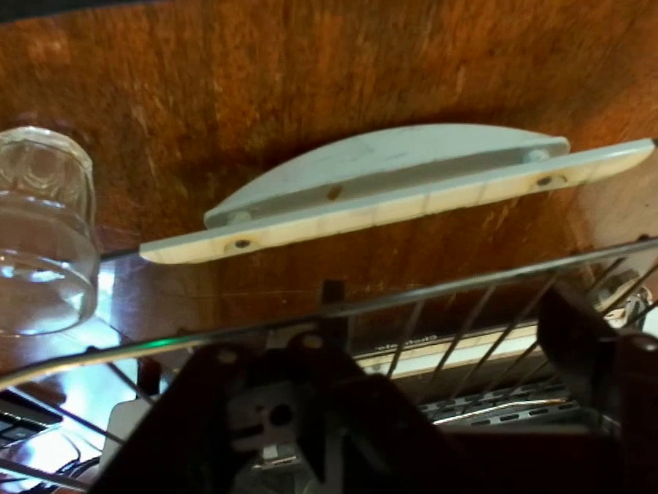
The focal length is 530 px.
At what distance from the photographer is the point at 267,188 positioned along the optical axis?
0.22 metres

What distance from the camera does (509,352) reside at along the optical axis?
0.39 meters

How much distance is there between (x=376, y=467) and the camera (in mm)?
82

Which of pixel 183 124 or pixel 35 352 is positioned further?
pixel 35 352

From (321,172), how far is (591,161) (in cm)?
10.2

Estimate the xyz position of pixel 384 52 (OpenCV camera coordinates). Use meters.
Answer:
(0.020, -0.071, 0.194)

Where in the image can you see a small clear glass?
(13, 235)

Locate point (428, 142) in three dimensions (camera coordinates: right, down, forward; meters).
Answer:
(0.040, -0.042, 0.213)

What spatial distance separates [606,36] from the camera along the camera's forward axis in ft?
0.66

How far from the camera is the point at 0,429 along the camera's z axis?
391mm

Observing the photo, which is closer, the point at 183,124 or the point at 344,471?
the point at 344,471

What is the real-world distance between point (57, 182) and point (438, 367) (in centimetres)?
28.0

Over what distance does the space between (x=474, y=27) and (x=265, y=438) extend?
15.5 centimetres

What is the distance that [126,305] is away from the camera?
31.1 cm

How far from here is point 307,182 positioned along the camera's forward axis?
0.22m

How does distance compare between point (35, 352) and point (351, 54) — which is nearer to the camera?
point (351, 54)

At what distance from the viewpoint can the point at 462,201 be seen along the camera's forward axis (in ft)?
0.69

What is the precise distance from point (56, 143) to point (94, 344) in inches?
7.08
